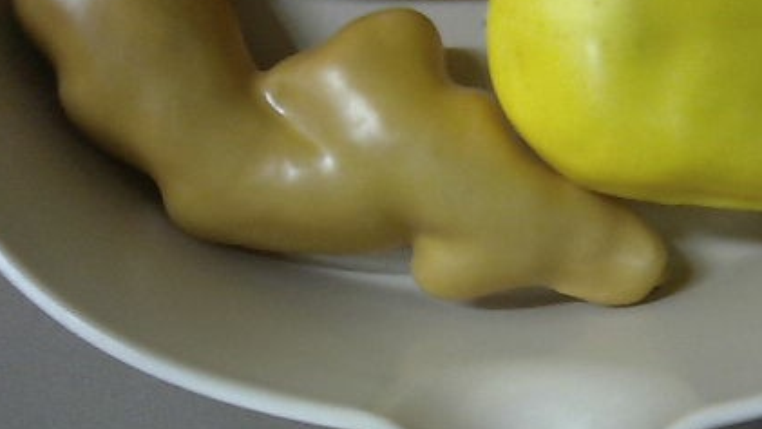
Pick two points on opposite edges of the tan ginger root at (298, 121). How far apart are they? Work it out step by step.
Actual span ≈ 13.3 cm
Edge pixels: (18, 19), (666, 255)
Span in the image = sqrt((666 - 18)^2 + (255 - 19)^2) = 690 px
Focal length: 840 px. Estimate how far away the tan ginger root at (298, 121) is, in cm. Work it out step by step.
Distance = focal length * actual span / span in the image = 840 * 13.3 / 690 = 16.2 cm
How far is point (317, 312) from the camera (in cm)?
17.0
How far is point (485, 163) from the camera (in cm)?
15.8
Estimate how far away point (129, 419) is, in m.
0.207
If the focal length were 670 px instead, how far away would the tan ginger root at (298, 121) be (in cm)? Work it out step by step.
Distance = focal length * actual span / span in the image = 670 * 13.3 / 690 = 12.9 cm
